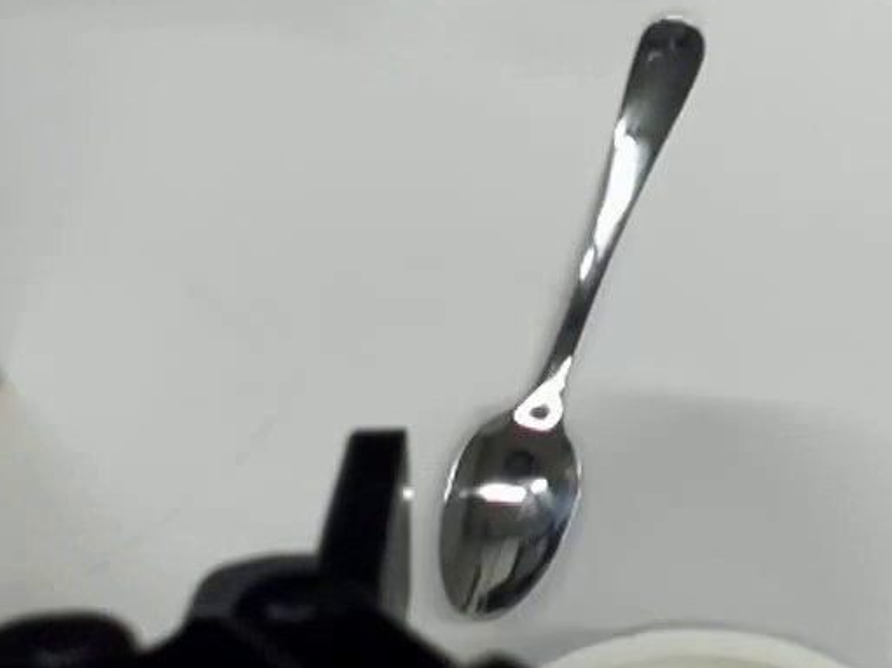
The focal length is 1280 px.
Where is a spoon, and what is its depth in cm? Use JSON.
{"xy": [580, 311], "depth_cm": 37.0}
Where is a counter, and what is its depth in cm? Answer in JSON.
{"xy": [222, 82], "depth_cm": 36.2}
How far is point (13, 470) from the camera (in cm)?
36.9
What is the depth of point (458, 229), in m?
0.367
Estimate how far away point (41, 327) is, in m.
0.366
